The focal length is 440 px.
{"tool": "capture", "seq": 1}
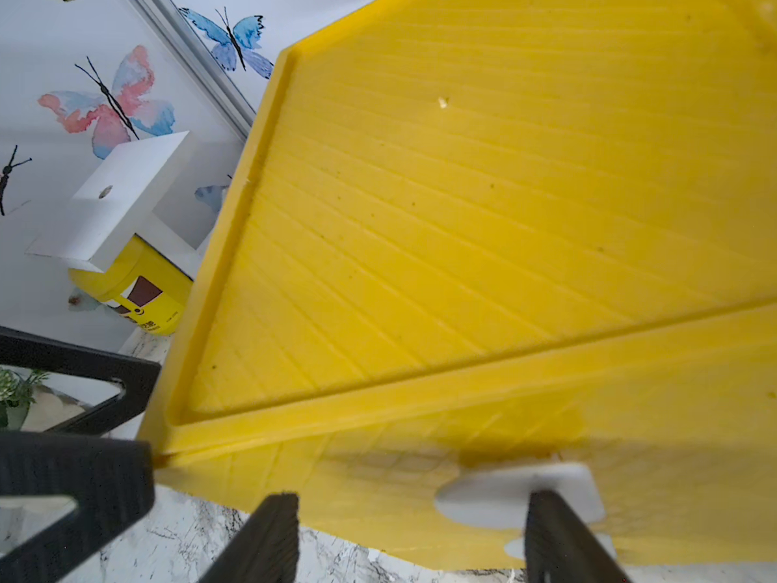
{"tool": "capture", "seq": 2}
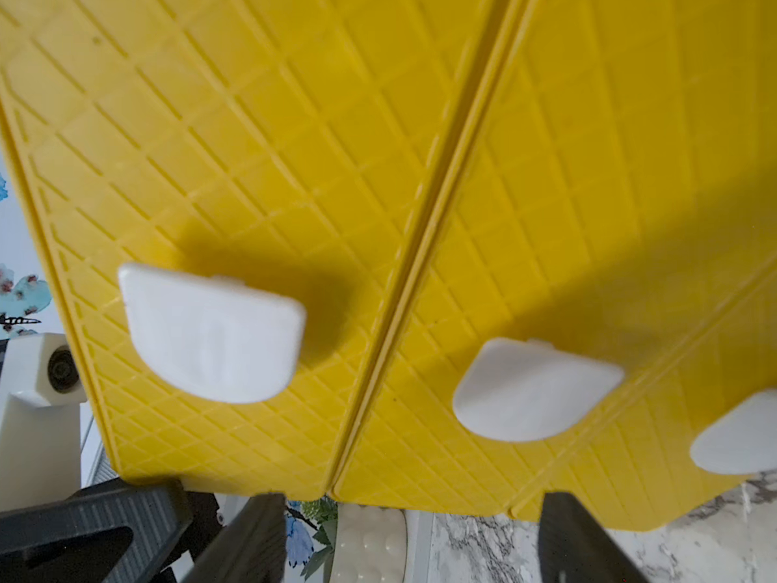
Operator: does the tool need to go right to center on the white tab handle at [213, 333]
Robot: Nope.
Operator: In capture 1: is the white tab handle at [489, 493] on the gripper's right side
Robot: Yep.
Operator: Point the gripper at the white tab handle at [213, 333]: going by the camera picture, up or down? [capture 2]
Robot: up
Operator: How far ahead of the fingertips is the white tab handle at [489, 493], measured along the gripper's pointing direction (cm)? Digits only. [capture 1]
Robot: 0.7
